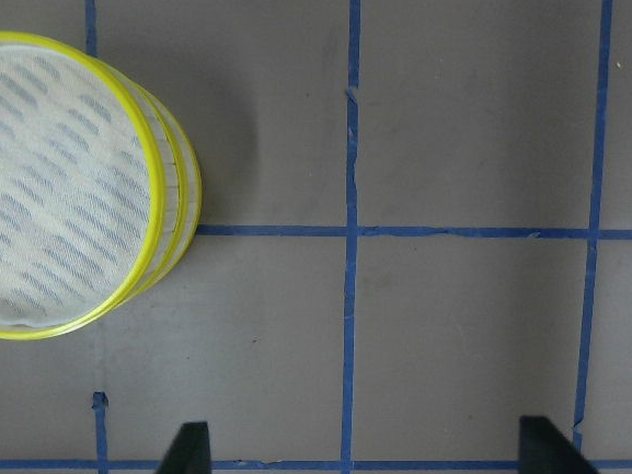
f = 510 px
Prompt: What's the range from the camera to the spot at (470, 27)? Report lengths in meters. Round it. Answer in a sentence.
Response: The scene depth at the spot at (470, 27) is 0.47 m.

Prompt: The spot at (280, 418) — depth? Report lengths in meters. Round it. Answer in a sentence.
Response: The camera sees the spot at (280, 418) at a depth of 0.51 m.

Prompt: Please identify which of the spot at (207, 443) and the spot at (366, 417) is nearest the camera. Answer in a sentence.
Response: The nearer to the camera, of the spot at (207, 443) and the spot at (366, 417), is the spot at (207, 443).

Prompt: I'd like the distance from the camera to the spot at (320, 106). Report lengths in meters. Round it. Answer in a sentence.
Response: The camera is separated from the spot at (320, 106) by 0.48 m.

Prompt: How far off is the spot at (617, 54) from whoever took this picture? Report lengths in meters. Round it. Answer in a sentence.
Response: The spot at (617, 54) sits 0.47 m from the camera.

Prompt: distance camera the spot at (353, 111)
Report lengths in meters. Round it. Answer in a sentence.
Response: The distance from the camera to the spot at (353, 111) is 0.48 m.

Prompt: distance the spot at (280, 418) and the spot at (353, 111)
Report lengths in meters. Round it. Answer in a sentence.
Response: The estimated distance from the spot at (353, 111) to the spot at (280, 418) is 0.31 m.

